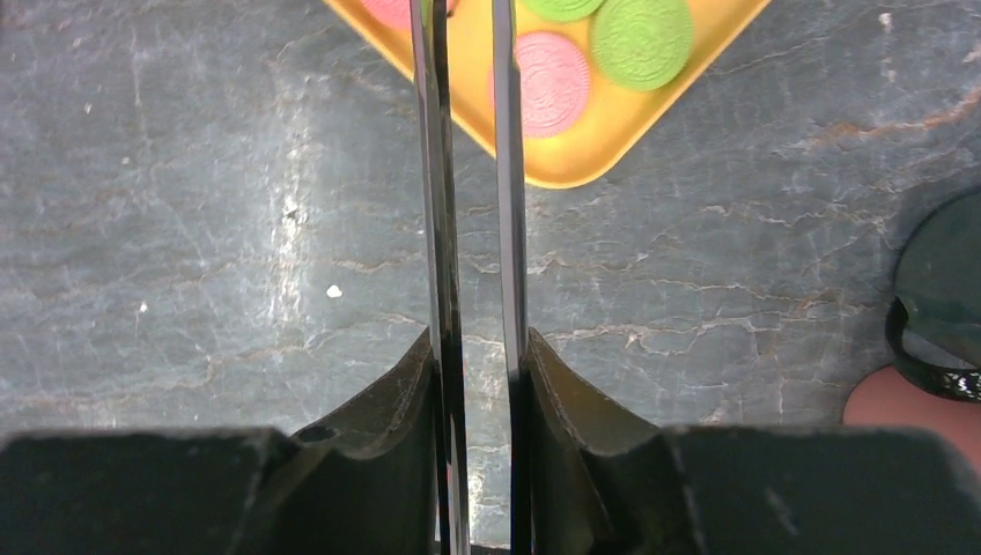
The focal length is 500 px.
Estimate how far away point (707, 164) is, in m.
0.241
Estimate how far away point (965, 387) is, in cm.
19.7
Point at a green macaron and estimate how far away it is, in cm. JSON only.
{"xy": [642, 39], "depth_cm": 21.3}
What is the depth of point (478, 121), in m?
0.224
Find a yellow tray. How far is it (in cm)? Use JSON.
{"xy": [570, 156], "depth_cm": 23.2}
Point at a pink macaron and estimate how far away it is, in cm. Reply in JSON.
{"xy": [553, 64], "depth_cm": 21.6}
